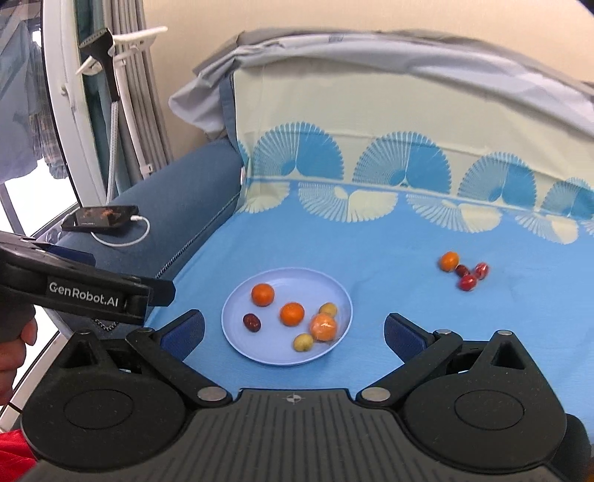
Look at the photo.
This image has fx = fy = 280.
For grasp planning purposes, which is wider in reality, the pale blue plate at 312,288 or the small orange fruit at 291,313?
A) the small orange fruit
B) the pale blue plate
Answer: B)
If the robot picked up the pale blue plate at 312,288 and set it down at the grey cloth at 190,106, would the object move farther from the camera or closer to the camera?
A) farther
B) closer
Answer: A)
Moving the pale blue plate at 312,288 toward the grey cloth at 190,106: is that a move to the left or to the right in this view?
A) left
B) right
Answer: A)
